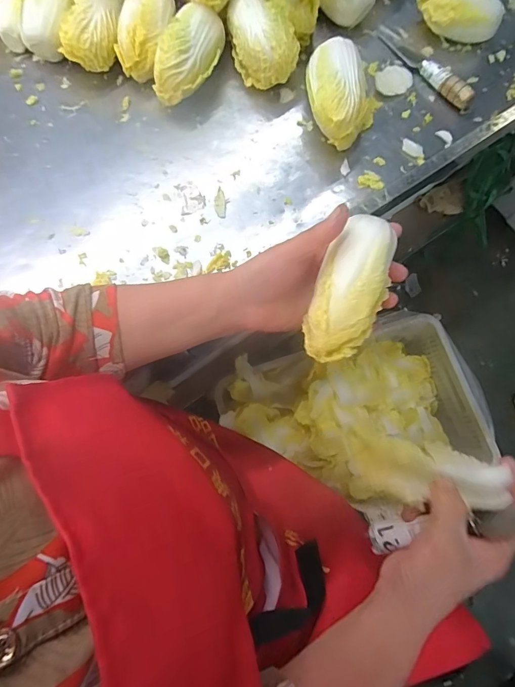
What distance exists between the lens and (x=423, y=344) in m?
1.057

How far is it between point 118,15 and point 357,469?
92.5 cm

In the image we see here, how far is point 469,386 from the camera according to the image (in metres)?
1.004

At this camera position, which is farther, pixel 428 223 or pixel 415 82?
pixel 428 223

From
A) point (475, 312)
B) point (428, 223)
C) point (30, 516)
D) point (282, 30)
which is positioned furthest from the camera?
point (475, 312)

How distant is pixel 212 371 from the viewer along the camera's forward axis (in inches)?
41.06

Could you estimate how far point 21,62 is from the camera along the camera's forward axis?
1.984 ft

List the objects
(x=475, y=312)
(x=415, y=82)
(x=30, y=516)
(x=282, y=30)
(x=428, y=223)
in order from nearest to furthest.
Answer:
(x=30, y=516), (x=282, y=30), (x=415, y=82), (x=428, y=223), (x=475, y=312)

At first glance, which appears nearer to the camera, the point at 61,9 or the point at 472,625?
the point at 472,625

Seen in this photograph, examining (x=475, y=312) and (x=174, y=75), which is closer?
(x=174, y=75)

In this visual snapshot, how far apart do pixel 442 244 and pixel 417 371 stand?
56.4 cm

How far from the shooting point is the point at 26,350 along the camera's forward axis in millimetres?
301

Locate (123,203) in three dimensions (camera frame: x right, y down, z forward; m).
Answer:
(-0.187, -0.196, 0.546)

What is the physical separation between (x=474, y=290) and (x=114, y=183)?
1.250 meters

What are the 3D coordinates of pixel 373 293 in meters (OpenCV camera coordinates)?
(0.089, -0.039, 0.302)

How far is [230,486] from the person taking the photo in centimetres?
40.8

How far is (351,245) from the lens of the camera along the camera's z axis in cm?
30.3

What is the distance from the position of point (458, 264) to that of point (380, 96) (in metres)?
0.955

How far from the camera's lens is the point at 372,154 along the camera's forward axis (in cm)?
55.4

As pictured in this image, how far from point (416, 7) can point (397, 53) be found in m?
0.081

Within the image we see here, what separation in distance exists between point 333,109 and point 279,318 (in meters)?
0.341

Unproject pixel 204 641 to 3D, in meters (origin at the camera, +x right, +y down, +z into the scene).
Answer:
(-0.029, 0.161, 0.211)

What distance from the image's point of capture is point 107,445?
23.5 cm
